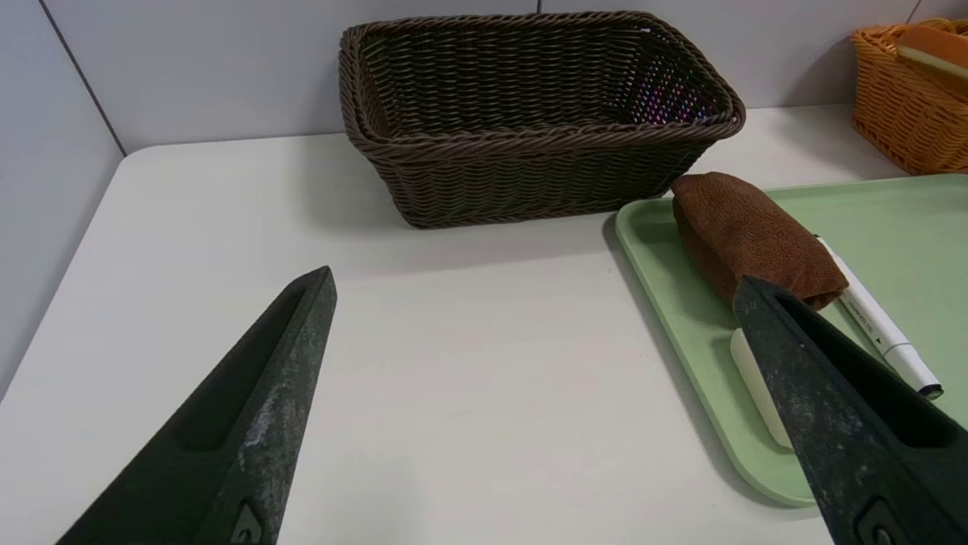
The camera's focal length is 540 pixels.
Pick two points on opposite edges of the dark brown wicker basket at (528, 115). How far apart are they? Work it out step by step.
Real size ≈ 29.5 cm
Edge pixels: (346, 128), (738, 98)
Size in the image = √((738 − 346)² + (128 − 98)²) = 393 px
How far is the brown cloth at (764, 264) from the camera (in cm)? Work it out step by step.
Real size ≈ 13.4 cm
Edge pixels: (672, 185), (816, 309)
Size in the image = √((816 − 672)² + (309 − 185)²) = 190 px
Depth = focal length × real size / size in the image = 540 × 13.4 / 190 = 38.1 cm
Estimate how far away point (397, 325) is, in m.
0.379
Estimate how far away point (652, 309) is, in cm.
39.5
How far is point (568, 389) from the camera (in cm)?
34.7
